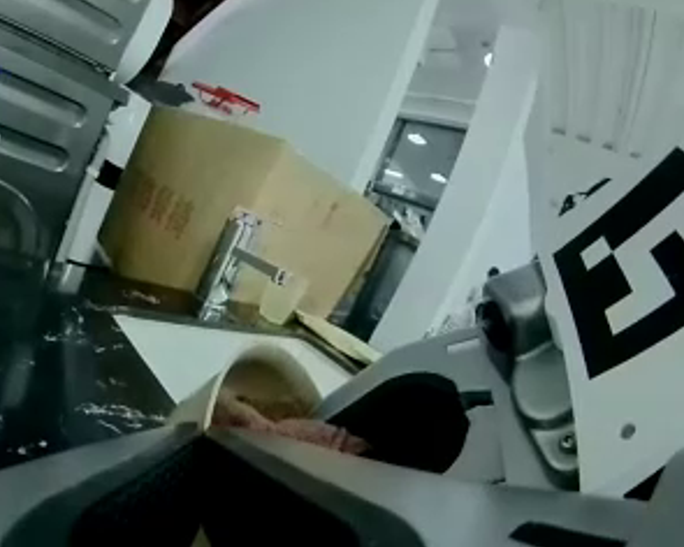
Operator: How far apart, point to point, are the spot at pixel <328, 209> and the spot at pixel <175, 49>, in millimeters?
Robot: 2160 mm
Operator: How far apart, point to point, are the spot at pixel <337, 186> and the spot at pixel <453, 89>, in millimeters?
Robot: 4916 mm
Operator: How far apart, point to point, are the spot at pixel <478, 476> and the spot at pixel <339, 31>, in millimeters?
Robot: 1645 mm
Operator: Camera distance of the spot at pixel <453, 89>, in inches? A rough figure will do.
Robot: 190 in
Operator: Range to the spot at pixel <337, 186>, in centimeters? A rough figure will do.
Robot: 80 cm
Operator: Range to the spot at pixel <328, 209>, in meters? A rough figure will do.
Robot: 0.81 m
